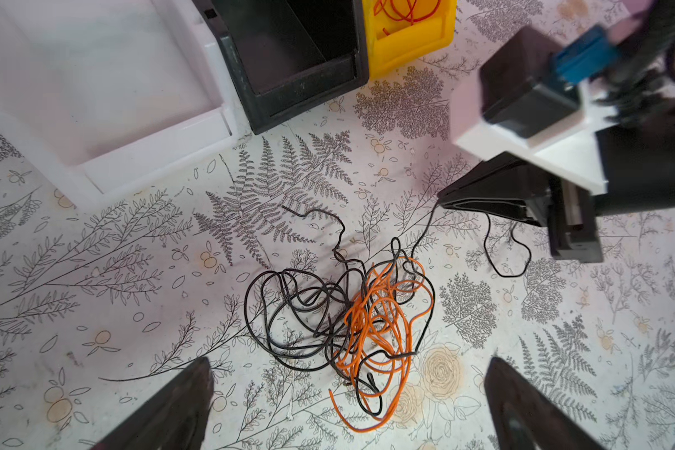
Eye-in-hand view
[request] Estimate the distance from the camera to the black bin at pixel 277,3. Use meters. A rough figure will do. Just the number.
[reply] 0.30
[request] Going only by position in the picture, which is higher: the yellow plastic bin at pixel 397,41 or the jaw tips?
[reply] the yellow plastic bin at pixel 397,41
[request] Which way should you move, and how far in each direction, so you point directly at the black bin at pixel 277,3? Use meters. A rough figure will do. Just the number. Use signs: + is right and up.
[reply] [-0.07, +0.14]
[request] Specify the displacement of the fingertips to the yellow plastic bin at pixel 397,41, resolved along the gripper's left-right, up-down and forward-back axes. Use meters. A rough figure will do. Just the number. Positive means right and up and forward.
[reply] [+0.05, +0.10, +0.25]
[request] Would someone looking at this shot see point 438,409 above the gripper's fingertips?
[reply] no
